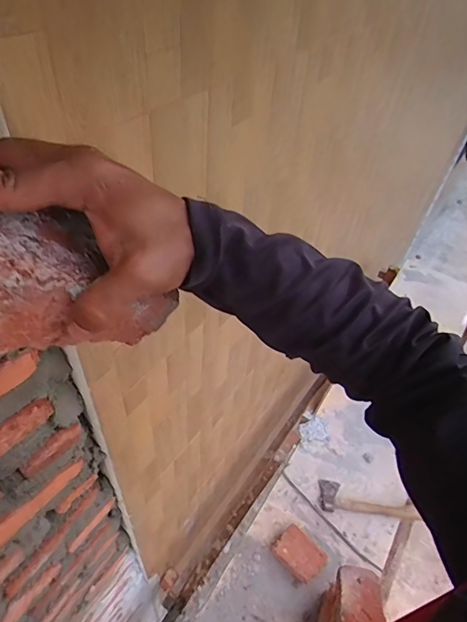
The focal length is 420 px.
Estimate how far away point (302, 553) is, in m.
1.207
